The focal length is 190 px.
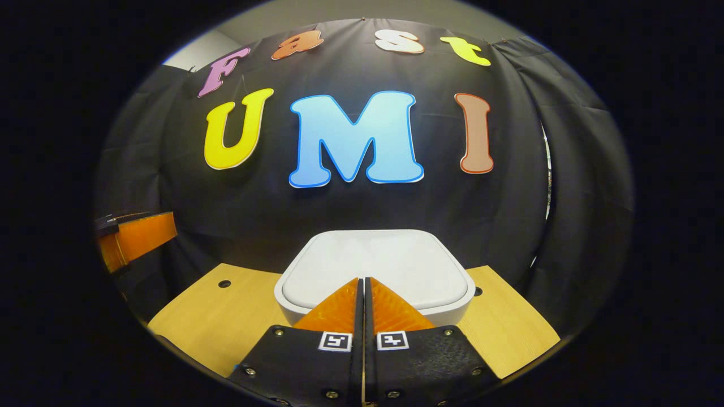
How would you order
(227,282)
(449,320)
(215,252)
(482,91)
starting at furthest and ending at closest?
(215,252) > (227,282) > (482,91) > (449,320)

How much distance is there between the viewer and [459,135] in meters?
0.423

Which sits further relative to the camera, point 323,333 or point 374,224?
point 374,224

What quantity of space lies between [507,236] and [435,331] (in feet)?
2.185

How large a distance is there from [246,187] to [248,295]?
382mm

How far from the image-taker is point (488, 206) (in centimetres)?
49.1

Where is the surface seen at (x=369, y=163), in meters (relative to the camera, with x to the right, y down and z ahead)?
(0.014, -0.128, 0.427)

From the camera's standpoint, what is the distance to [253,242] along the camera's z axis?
1.685 feet

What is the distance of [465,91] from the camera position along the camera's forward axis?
0.387 m

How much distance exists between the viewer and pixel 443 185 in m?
0.466

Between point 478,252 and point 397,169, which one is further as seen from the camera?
point 478,252

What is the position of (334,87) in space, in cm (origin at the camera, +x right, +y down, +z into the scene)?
(-8.3, -39.6, 40.1)

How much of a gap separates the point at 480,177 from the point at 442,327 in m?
0.540

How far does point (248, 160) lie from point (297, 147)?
166 mm

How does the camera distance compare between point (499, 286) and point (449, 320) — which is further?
point (499, 286)

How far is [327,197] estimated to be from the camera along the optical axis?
461mm

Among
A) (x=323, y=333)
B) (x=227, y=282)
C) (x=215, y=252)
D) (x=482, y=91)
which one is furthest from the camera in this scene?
(x=215, y=252)

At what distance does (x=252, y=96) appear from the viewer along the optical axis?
39.3 centimetres

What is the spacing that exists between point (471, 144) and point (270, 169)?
1.905 ft

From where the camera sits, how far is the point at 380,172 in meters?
0.430

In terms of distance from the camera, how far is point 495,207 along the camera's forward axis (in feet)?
1.613

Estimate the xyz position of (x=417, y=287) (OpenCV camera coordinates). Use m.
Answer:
(0.051, 0.085, 0.153)

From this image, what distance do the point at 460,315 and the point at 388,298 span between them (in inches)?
3.48
